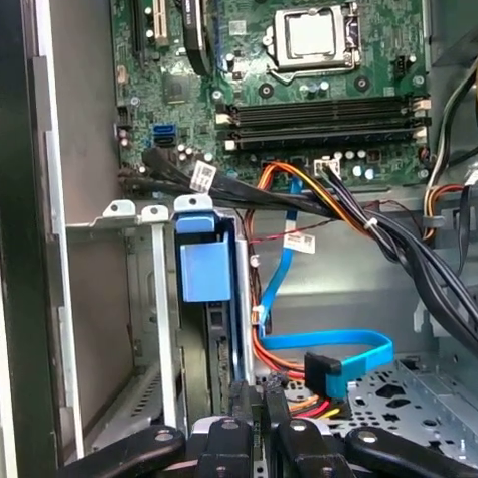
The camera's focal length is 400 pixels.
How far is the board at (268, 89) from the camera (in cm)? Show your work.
Real span ≈ 24.4 cm
Edge pixels: (116, 89), (426, 89)
Span in pixels = 426 − 116 = 310 px
Depth = focal length × real span / span in pixels = 400 × 24.4 / 310 = 31.5 cm
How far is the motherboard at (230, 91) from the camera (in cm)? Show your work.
Real span ≈ 24.4 cm
Edge pixels: (116, 91), (427, 91)
Span in pixels = 427 − 116 = 311 px
Depth = focal length × real span / span in pixels = 400 × 24.4 / 311 = 31.4 cm
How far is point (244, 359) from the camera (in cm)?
19.2
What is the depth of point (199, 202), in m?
0.178
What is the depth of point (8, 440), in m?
0.356
